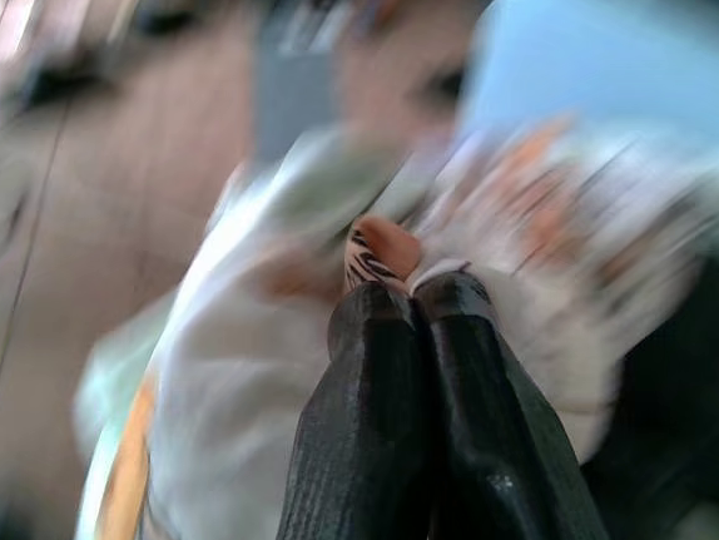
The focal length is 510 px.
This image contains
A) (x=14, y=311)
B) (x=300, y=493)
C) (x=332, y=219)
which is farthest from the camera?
(x=14, y=311)

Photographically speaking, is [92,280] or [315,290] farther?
[92,280]

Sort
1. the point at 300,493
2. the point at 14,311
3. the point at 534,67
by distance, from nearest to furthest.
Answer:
1. the point at 300,493
2. the point at 534,67
3. the point at 14,311

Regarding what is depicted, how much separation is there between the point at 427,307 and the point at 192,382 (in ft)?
0.189

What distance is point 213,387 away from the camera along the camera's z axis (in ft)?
0.350

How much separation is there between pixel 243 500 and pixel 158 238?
0.902 metres

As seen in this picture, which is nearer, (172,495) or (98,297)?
(172,495)

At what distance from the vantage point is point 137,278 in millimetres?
895

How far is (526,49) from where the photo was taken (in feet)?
1.014

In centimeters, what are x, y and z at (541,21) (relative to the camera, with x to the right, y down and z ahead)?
(10.8, -14.7, 29.6)

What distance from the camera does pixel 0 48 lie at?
111.2 centimetres

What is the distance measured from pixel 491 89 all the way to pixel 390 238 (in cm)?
26.1

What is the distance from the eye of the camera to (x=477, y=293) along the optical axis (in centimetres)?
8.6

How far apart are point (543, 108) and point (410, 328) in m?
0.291

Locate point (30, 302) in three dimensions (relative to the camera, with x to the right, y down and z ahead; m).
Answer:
(-0.561, 0.055, 0.882)

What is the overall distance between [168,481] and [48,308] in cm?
91.6

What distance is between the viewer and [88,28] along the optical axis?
3.706 feet

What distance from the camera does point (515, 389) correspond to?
0.209 ft

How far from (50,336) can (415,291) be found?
938 mm

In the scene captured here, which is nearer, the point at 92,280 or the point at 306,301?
the point at 306,301

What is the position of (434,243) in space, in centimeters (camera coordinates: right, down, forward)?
(2.1, -0.7, 14.2)

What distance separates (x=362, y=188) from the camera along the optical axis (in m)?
0.159

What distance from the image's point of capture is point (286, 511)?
58 mm
